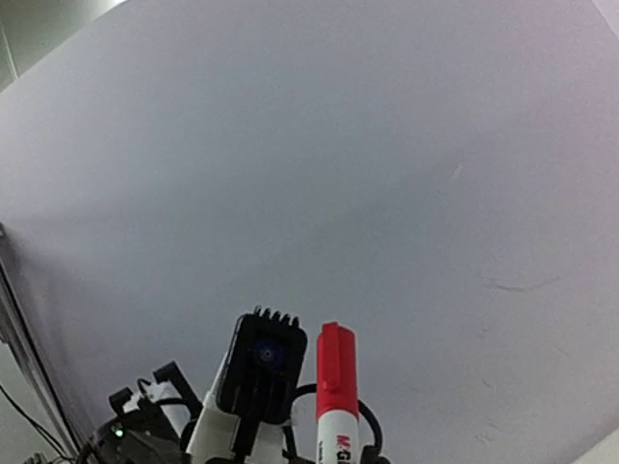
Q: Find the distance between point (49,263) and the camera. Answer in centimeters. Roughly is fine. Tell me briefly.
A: From the lens, point (49,263) is about 64 cm away.
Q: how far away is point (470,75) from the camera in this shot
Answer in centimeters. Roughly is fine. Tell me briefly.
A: Seen from the camera, point (470,75) lies at a depth of 63 cm.
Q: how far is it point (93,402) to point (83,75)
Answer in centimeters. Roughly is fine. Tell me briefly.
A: Going straight from point (93,402) to point (83,75) covers 50 cm.
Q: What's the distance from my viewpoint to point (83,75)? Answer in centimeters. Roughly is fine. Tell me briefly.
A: The camera is separated from point (83,75) by 66 cm.
